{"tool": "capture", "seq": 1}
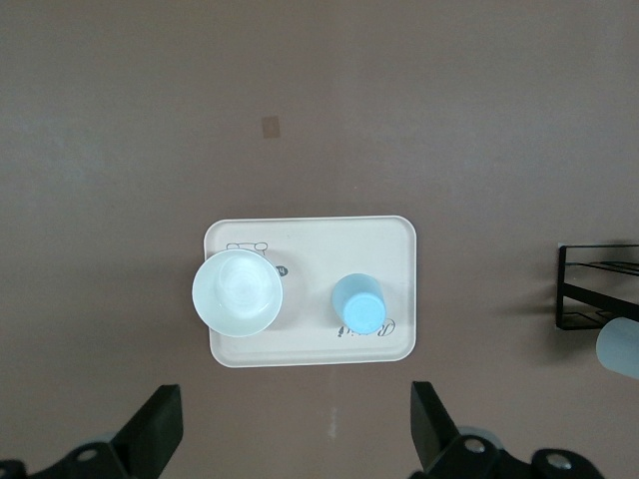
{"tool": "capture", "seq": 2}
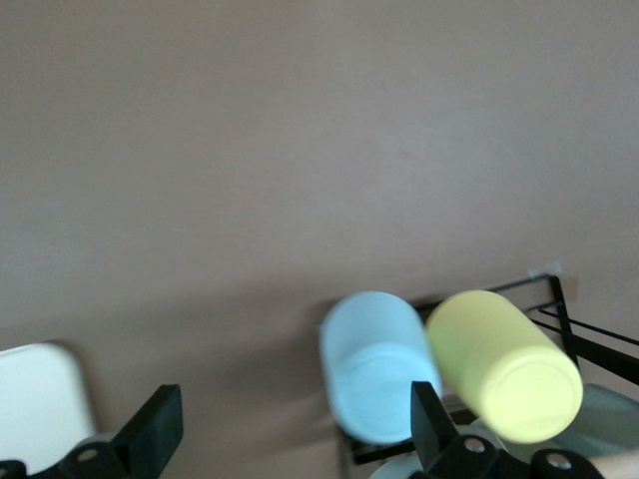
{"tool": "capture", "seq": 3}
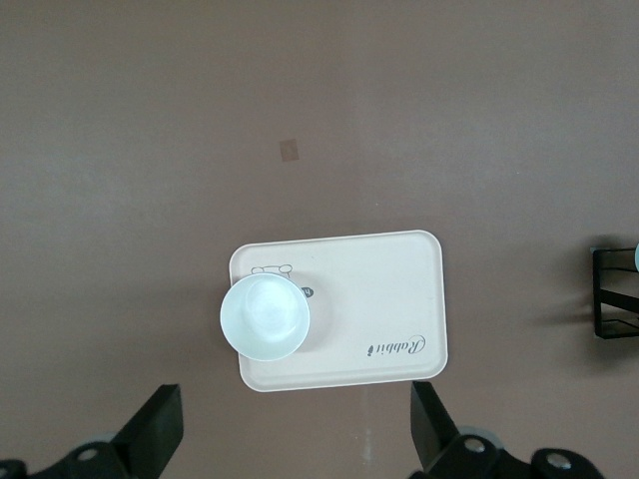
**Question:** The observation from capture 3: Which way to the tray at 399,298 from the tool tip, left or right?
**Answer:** Right, as far as I can tell.

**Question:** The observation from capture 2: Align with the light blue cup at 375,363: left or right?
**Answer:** Confirmed: right.

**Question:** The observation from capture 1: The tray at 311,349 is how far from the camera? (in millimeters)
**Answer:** About 586 millimetres from the camera.

